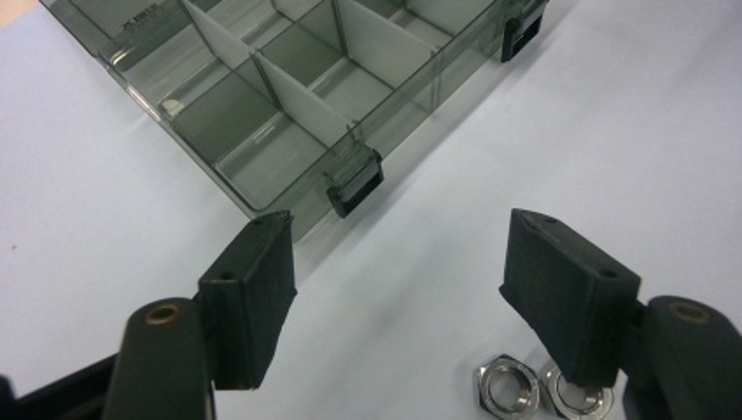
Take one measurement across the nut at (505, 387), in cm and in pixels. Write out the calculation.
True size ~ 2.1 cm
Opposite edges: (478, 387), (539, 387)
Apparent size = 539 - 478 = 61 px
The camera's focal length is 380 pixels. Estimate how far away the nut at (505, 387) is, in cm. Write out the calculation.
Depth = focal length * true size / apparent size = 380 * 2.1 / 61 = 13.1 cm
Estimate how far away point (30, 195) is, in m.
0.20
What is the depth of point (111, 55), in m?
0.18
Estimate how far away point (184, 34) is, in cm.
20.6
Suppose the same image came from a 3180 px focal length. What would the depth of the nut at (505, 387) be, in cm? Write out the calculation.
Depth = focal length * true size / apparent size = 3180 * 2.1 / 61 = 109.5 cm
